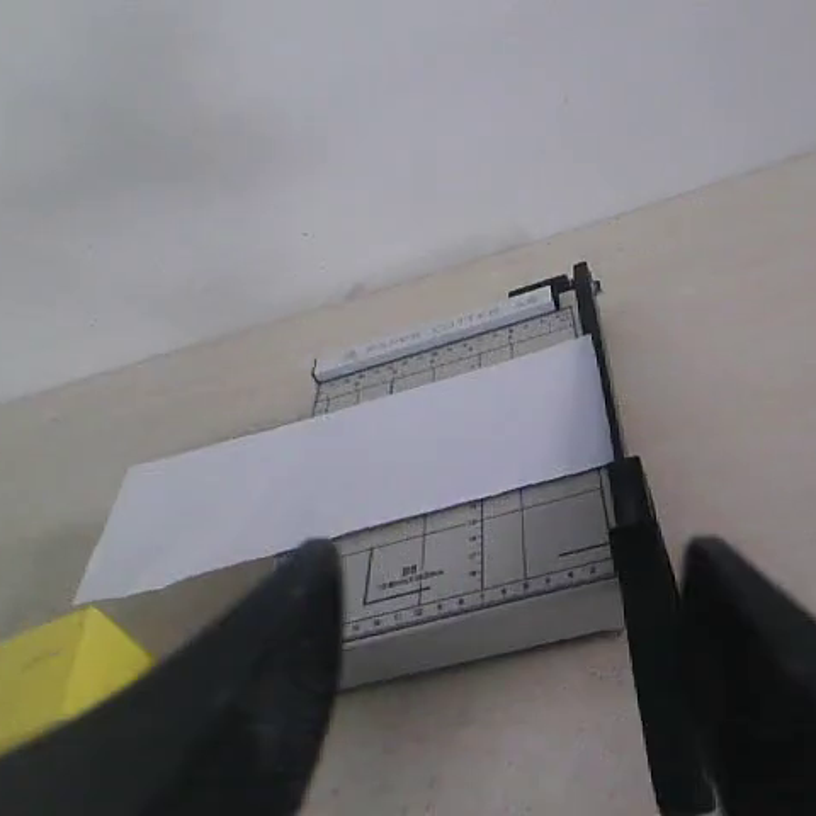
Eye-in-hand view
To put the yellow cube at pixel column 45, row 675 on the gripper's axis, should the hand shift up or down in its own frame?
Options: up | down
down
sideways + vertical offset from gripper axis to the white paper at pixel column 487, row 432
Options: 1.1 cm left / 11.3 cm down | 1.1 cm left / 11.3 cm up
1.1 cm left / 11.3 cm down
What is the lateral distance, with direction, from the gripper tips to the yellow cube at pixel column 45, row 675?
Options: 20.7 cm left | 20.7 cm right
20.7 cm left
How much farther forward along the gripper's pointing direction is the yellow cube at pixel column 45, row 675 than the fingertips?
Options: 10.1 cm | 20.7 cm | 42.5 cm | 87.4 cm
20.7 cm
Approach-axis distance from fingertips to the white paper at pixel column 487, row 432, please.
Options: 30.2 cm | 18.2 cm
30.2 cm
